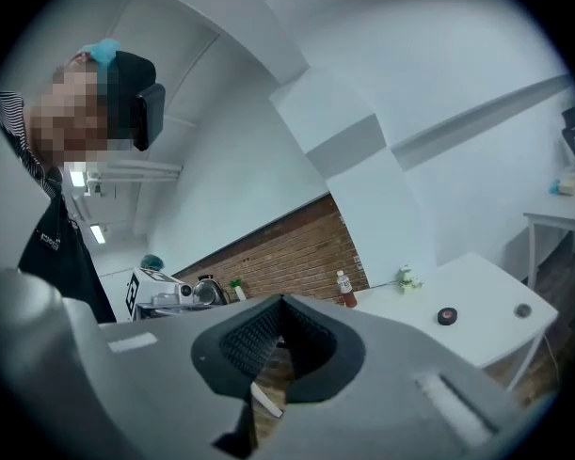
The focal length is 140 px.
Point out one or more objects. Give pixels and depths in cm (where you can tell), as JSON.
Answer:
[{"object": "bottle", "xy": [344, 291], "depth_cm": 62.6}, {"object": "small grey disc", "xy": [521, 310]}, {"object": "flower sprig", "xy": [405, 280], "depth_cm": 52.8}, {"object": "white tabletop", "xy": [484, 282]}]

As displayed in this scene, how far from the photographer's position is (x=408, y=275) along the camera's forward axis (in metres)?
0.536

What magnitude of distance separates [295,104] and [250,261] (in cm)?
123.6

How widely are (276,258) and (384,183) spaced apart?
35.96 inches

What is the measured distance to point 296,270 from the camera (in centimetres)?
109.2

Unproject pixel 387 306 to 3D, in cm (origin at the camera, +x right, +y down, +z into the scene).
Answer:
(44.3, 33.9, 52.0)

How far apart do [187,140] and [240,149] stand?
1.013 meters

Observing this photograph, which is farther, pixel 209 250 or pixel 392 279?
pixel 209 250

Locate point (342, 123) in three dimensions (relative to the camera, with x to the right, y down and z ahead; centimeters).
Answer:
(23.0, -44.0, 49.1)

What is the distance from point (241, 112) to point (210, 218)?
3.255 feet

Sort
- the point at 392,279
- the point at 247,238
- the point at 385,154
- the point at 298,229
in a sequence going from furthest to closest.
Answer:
the point at 247,238
the point at 298,229
the point at 392,279
the point at 385,154

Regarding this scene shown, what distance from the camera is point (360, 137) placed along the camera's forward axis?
0.506 meters

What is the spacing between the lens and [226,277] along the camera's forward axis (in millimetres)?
1562

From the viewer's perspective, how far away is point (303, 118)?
1.842ft

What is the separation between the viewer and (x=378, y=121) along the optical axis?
0.443 metres

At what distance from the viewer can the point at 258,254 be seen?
1.242m

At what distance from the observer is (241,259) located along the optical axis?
4.467 feet

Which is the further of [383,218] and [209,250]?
[209,250]
